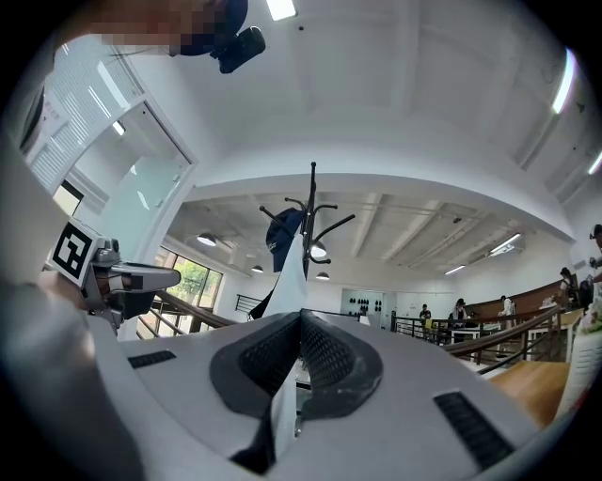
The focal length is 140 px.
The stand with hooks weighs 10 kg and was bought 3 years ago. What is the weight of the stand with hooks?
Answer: 10 kg
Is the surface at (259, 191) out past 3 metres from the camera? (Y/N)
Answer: N
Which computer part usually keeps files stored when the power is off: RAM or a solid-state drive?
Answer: A solid-state drive
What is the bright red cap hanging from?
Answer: The cap is dark blue, not red; it hangs on a stand with hooks.
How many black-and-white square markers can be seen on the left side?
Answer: There is one black-and-white square marker.
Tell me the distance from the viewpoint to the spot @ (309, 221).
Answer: Roughly 0.57 metres
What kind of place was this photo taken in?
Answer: A large indoor room with white walls and railings
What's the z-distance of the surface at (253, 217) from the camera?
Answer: Roughly 4.16 metres
